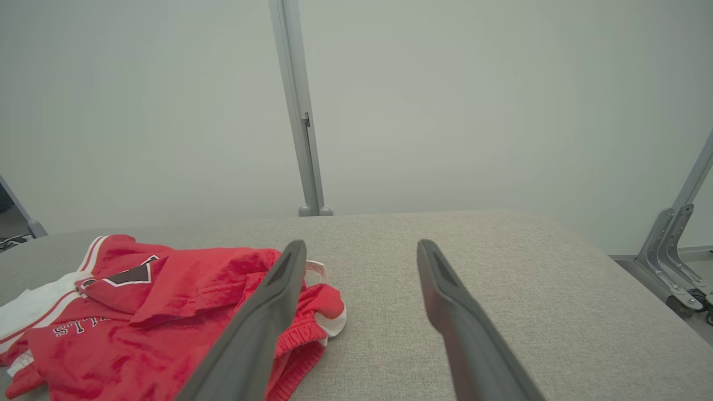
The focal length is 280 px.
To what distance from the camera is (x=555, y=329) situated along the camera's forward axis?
0.26 m

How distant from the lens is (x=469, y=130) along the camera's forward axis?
0.67 metres

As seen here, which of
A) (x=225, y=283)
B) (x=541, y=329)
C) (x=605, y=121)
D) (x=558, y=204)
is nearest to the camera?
(x=225, y=283)

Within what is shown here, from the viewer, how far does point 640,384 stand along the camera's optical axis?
8.35 inches

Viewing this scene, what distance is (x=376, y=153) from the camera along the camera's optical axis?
720mm

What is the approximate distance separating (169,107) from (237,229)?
0.47m

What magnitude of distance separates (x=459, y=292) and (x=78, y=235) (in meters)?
0.72

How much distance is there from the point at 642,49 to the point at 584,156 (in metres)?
0.24

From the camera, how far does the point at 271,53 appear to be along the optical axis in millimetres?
627

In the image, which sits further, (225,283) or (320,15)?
(320,15)

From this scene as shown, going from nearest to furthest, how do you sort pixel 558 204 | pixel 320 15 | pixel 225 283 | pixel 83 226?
1. pixel 225 283
2. pixel 320 15
3. pixel 558 204
4. pixel 83 226

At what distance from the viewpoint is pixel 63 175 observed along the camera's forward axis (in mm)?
807

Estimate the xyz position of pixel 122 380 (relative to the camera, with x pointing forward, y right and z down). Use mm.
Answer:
(213, -188, 126)

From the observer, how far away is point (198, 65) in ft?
2.12

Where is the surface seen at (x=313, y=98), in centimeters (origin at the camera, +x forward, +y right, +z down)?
(66.1, -10.3, -30.2)

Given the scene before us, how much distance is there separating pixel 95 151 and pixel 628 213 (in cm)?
152.5

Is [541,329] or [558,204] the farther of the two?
[558,204]

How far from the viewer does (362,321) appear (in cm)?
28.1

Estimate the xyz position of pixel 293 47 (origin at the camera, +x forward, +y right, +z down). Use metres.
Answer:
(0.614, -0.141, -0.399)

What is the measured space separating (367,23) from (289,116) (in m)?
0.27

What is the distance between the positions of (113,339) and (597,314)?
0.47 m

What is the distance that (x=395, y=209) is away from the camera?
798 millimetres

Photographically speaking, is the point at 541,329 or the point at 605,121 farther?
the point at 605,121
